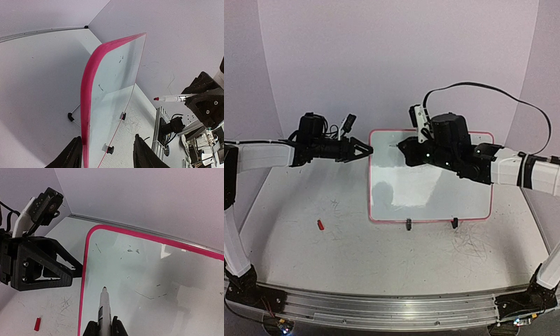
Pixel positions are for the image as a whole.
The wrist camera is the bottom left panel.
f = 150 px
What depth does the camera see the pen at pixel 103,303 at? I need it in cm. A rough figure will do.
12 cm
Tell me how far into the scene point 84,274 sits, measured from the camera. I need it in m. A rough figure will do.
0.22 m
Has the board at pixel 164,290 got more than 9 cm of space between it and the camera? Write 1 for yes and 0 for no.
1
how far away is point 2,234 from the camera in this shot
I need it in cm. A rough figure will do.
20 cm
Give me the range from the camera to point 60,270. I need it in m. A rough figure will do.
0.18 m
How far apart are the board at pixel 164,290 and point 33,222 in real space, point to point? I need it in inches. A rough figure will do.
8 in
